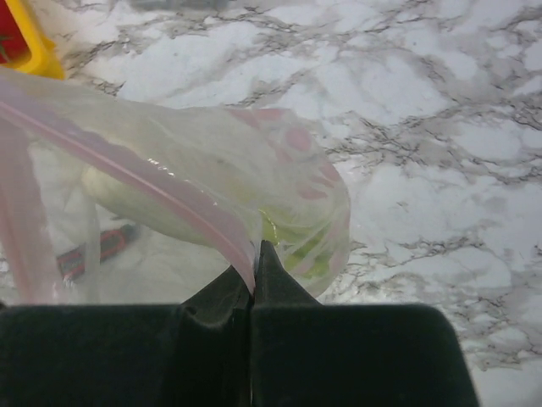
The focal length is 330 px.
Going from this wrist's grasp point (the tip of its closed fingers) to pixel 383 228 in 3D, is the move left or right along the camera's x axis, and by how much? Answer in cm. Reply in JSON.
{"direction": "right", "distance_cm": 14.0}

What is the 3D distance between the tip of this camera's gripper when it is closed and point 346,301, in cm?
29.2

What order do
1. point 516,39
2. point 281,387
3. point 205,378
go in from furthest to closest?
point 516,39, point 205,378, point 281,387

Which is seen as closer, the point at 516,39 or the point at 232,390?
the point at 232,390

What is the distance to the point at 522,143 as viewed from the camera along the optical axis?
0.40m

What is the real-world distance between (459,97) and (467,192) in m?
0.12

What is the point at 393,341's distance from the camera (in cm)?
3.1

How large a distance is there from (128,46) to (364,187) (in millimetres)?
343

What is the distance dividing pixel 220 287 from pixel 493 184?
420 mm

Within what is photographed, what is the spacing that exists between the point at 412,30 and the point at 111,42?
1.226 feet

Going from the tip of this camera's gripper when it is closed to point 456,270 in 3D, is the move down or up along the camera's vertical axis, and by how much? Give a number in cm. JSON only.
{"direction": "down", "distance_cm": 5.9}

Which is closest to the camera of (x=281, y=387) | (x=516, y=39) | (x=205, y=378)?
(x=281, y=387)

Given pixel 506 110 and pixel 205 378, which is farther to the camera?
pixel 506 110

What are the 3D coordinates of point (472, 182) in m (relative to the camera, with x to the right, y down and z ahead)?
(0.243, -0.027, 0.401)

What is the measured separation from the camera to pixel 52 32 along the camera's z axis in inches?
16.40

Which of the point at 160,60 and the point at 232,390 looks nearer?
the point at 232,390

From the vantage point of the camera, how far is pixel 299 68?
0.41 meters

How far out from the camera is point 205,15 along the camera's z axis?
41.0cm

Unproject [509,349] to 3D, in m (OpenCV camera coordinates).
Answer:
(0.288, 0.176, 0.400)

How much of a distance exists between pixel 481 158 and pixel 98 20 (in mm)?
505

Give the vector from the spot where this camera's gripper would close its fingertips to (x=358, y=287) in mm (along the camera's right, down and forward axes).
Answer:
(111, 80, 257)

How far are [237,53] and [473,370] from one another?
48.5cm

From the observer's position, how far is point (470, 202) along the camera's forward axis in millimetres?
401

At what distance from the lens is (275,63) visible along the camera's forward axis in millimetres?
408

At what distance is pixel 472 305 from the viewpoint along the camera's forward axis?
0.40 meters

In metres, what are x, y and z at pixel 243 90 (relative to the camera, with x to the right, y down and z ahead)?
(-0.037, -0.142, 0.409)

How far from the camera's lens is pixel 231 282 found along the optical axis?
9.7 cm
